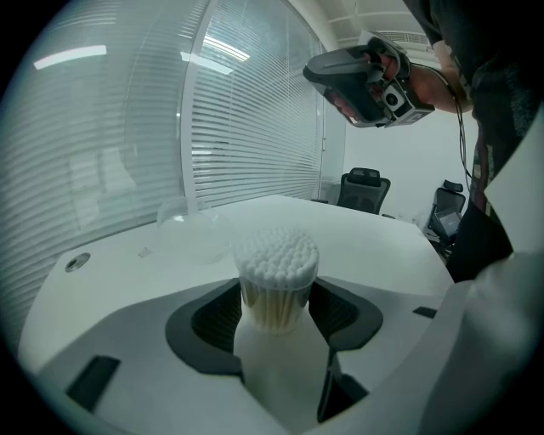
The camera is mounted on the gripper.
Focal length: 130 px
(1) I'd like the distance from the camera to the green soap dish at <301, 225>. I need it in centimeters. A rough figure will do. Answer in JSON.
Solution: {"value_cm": null}
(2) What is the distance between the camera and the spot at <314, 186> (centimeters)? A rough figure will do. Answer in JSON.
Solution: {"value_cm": 106}
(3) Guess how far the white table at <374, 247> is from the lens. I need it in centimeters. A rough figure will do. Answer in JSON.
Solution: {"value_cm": 19}
